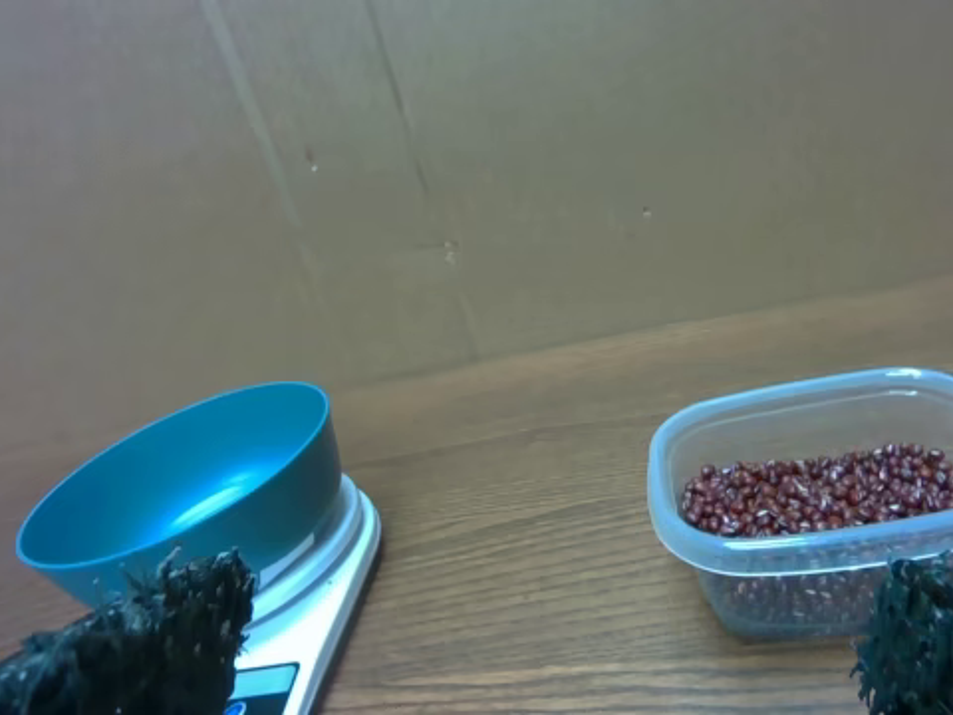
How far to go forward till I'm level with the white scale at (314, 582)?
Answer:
7.9 inches.
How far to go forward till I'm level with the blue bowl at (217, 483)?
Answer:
11.2 inches.
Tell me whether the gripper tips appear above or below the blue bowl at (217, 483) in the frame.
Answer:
Below.
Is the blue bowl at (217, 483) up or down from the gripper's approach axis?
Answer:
Down.
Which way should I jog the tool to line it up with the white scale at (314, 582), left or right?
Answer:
Left.
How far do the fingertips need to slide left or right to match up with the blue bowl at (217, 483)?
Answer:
9.4 inches to the left.
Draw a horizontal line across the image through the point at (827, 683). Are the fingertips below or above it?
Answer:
Above.
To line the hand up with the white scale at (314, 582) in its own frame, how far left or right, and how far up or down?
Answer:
5.6 inches to the left, 7.6 inches down.
